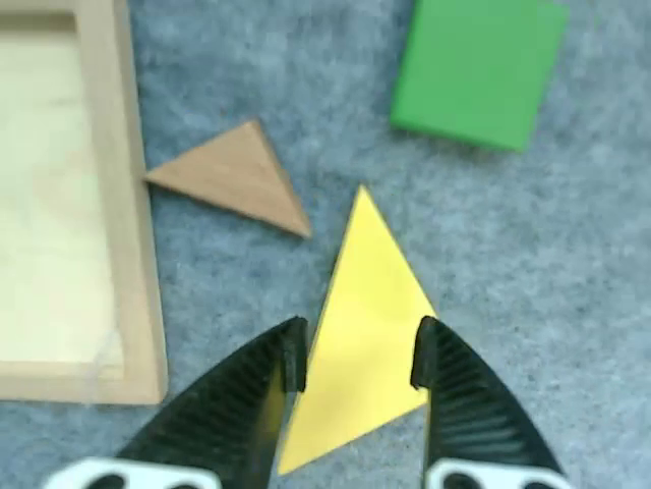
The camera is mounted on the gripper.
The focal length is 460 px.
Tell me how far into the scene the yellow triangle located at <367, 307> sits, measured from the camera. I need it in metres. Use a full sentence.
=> In this image, the depth of the yellow triangle located at <367, 307> is roughly 0.141 metres.
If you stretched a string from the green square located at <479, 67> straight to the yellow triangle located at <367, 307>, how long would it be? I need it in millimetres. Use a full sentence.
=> The Euclidean distance from the green square located at <479, 67> to the yellow triangle located at <367, 307> measures 73 millimetres.
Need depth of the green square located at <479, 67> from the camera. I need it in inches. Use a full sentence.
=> The camera is separated from the green square located at <479, 67> by 4.4 inches.
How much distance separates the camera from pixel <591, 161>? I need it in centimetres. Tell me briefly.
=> The z-distance from the camera to pixel <591, 161> is 12.7 centimetres.
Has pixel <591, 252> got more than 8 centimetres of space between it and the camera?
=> Yes
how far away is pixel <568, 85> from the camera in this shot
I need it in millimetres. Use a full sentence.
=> From the viewpoint of this photo, pixel <568, 85> is 121 millimetres away.
